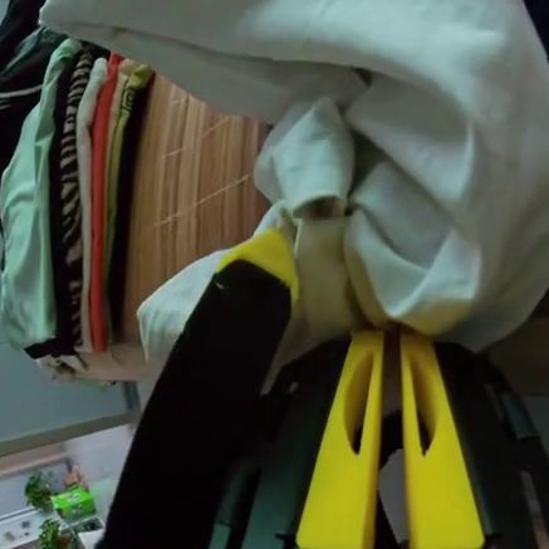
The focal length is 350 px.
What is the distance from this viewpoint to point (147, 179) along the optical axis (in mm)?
427

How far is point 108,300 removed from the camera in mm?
454

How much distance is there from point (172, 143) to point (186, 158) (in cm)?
4.8

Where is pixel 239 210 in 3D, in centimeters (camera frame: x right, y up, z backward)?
(-2.8, 5.0, -28.0)

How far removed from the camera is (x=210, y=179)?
1.043 feet

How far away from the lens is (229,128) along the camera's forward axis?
30.8cm

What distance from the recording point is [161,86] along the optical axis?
45.4 cm

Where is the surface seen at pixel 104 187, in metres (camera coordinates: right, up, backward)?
(-0.227, 0.117, -0.452)

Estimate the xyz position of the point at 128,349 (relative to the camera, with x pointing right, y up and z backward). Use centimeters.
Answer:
(-20.1, -9.1, -46.3)

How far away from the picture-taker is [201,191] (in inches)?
12.87

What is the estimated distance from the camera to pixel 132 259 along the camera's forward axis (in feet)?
1.443

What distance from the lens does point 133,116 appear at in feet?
1.565

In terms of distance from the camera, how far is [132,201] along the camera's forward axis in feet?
1.507
